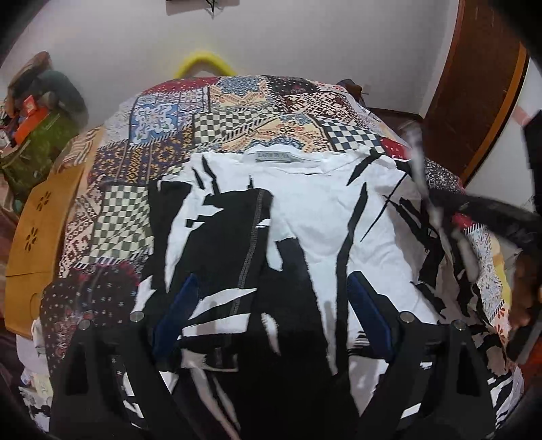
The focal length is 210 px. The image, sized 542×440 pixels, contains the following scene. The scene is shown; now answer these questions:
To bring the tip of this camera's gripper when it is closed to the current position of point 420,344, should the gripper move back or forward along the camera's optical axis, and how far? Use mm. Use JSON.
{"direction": "back", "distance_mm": 80}

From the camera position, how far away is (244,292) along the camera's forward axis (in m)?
0.171

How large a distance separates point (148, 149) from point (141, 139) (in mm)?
44

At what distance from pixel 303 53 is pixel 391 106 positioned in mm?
1099

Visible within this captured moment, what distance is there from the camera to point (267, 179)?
24.0 centimetres

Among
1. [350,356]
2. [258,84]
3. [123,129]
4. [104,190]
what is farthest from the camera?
[258,84]

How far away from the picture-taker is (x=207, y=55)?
93.8cm

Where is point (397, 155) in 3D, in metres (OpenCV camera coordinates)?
(0.215, -0.108, 0.297)

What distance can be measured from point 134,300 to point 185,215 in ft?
0.381

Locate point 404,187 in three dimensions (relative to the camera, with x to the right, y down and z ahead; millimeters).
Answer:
(178, -41, 236)

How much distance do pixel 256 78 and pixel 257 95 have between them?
0.085 meters

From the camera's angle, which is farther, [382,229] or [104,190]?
[104,190]

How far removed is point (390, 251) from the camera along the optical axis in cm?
20.0

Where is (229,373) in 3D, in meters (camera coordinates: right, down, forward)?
(-0.033, 0.123, 0.128)

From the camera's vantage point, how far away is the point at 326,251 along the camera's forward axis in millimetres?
199

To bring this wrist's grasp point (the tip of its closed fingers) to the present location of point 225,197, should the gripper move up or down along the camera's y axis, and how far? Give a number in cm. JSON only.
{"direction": "up", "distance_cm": 5.8}

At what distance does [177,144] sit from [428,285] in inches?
19.74

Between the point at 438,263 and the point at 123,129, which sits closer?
the point at 438,263

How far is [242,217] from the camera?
209 millimetres

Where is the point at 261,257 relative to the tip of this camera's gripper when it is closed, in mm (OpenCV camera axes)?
(-9, 1, 62)

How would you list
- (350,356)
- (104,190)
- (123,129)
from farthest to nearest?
1. (123,129)
2. (104,190)
3. (350,356)

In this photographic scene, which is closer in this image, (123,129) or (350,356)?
(350,356)

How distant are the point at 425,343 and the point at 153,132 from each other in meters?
0.553

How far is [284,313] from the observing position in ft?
0.517

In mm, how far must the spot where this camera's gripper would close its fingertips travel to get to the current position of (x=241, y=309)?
58

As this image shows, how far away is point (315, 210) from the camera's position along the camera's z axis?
0.705ft

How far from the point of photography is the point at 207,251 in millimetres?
195
